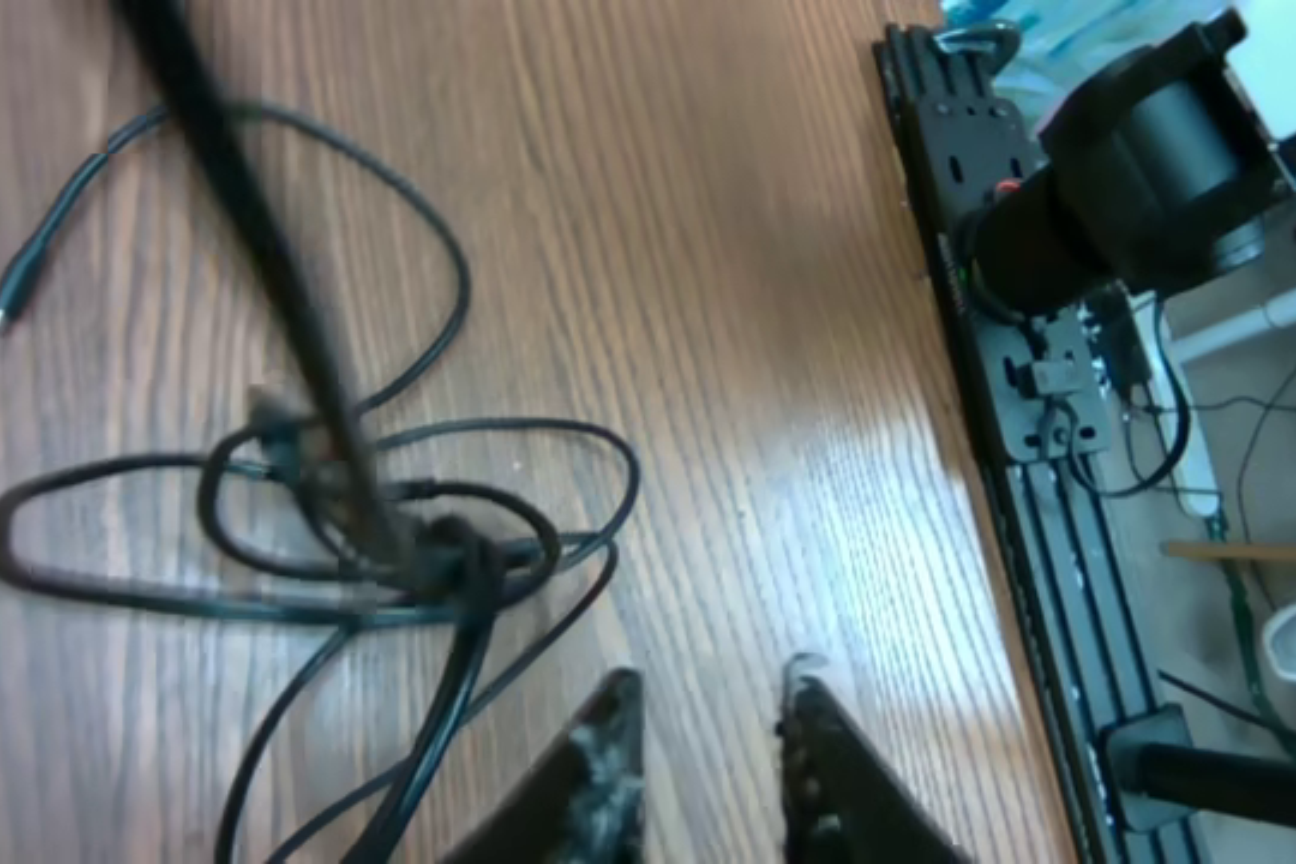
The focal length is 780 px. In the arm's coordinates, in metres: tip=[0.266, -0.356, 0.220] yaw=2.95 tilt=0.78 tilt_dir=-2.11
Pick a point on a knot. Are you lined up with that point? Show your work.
Knot: at (457, 567)
Where the gripper would land, going straight down: (537, 664)
Error right in the image ≈ -0.033 m
Error up in the image ≈ 0.036 m
Image right, in the arm's axes = (cos(yaw), sin(yaw)) = (cos(2.95), sin(2.95)) = (-0.982, 0.190)
Image up, in the arm's axes = (-sin(yaw), cos(yaw)) = (-0.190, -0.982)
Move = error right × image right + error up × image up = -0.033 × (-0.982, 0.190) + 0.036 × (-0.190, -0.982) = (0.026, -0.042) m
Goal = tip + move = (0.266, -0.356) + (0.026, -0.042) = (0.292, -0.398) m
Length of the move = √(0.026² + (-0.042)²) = 0.049 m
Lined up (within 0.02 m)? 0.049 ≥ 0.02, so no
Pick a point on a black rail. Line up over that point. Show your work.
Black rail: at (1011, 481)
Where the gripper would land, going straight down: (537, 664)
Error right in the image ≈ 0.220 m
Error up in the image ≈ 0.086 m
Image right, in the arm's axes = (cos(yaw), sin(yaw)) = (cos(2.95), sin(2.95)) = (-0.982, 0.190)
Image up, in the arm's axes = (-sin(yaw), cos(yaw)) = (-0.190, -0.982)
Move = error right × image right + error up × image up = 0.220 × (-0.982, 0.190) + 0.086 × (-0.190, -0.982) = (-0.232, -0.043) m
Goal = tip + move = (0.266, -0.356) + (-0.232, -0.043) = (0.034, -0.399) m
Length of the move = √((-0.232)² + (-0.043)²) = 0.236 m
Lined up already (within 0.02 m)? 0.236 ≥ 0.02, so no
